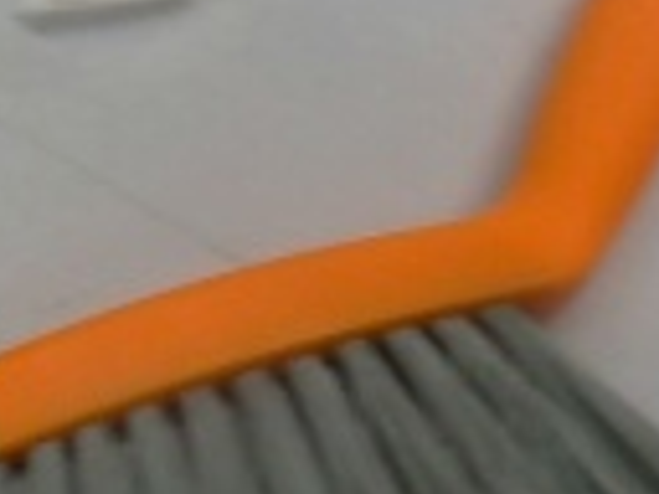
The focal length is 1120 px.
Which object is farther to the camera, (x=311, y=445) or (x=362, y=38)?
(x=362, y=38)

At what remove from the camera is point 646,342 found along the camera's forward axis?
19.0cm

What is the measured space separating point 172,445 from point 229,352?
0.016m

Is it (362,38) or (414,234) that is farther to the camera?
(362,38)

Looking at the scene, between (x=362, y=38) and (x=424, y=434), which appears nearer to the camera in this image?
(x=424, y=434)

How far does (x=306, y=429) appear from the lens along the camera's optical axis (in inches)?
6.43

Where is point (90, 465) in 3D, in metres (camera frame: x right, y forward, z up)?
(-0.035, 0.157, -0.032)

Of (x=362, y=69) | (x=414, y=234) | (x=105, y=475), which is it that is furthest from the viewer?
(x=362, y=69)

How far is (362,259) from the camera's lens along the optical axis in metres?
0.172

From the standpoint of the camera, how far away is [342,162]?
0.201 metres

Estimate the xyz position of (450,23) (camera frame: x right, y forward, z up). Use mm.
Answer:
(22, 220, 42)

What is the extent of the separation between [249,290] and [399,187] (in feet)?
0.139

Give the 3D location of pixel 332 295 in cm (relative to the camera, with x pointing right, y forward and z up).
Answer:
(0.0, 16.9, -0.8)

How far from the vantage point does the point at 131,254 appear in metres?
0.187

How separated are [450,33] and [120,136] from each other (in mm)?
66

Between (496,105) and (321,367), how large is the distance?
0.070 meters

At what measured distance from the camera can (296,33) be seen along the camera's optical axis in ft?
0.702

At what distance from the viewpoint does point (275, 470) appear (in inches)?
6.20

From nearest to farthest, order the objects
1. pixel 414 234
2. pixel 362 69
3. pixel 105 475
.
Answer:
pixel 105 475, pixel 414 234, pixel 362 69

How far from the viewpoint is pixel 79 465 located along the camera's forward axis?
6.20 inches

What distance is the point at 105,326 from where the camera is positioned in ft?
0.539

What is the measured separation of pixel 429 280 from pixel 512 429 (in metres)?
0.026

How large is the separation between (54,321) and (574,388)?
0.269 ft
